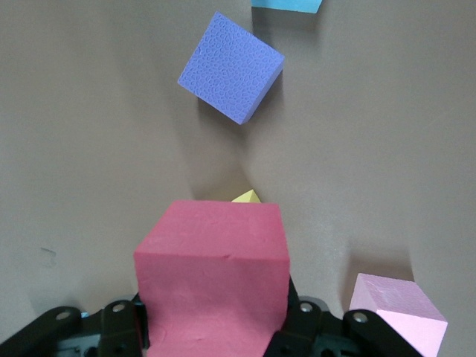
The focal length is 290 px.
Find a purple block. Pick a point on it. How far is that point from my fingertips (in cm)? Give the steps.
Where the fingertips would meet: pixel (222, 290), depth ≈ 16.4 cm
Purple block: pixel (232, 68), depth ≈ 21.8 cm
Ahead = object depth − fingertip depth = 21.8 − 16.4 = 5.4 cm
Right of the fingertips ≈ 0.4 cm
Down from the fingertips ≈ -14.8 cm
Total distance = √(ahead² + right² + down²) = √(5.4² + 0.4² + (-14.8)²) = 15.8 cm
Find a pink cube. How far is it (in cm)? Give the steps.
Location: (212, 263)
Opposite edges: (137, 278), (288, 278)
Size in the image = 288 − 137 = 151 px
Physical size ≈ 6.0 cm
Depth = focal length × physical size ÷ size in the image = 290 × 6.0 ÷ 151 = 11.5 cm
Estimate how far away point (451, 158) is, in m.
0.27
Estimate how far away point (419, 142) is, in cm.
27.0
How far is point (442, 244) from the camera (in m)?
0.29
